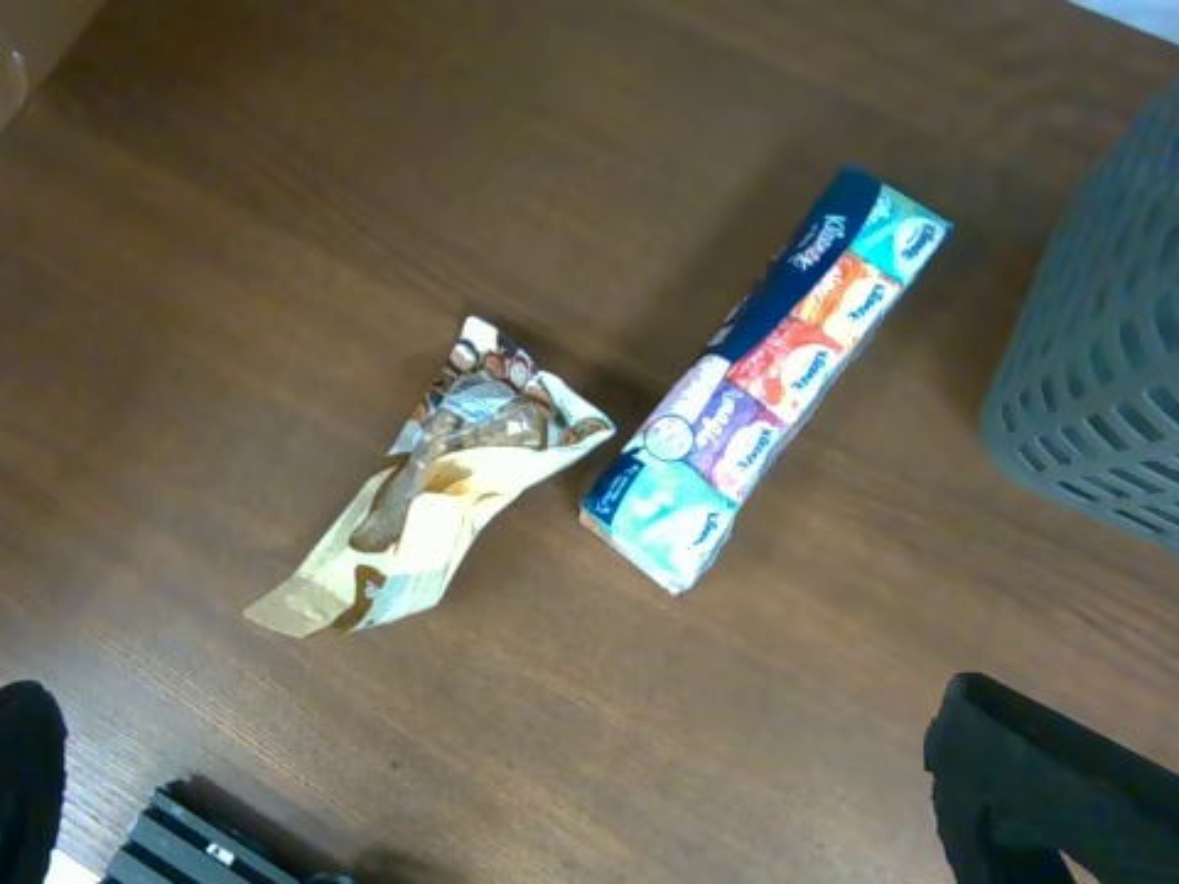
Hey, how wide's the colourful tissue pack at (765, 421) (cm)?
About 6.9 cm.
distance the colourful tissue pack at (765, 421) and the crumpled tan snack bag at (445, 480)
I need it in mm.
About 176 mm.
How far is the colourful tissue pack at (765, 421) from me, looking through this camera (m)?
About 0.431 m.
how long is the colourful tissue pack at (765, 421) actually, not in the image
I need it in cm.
About 26.7 cm.
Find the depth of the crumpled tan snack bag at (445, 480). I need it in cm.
About 43.6 cm.
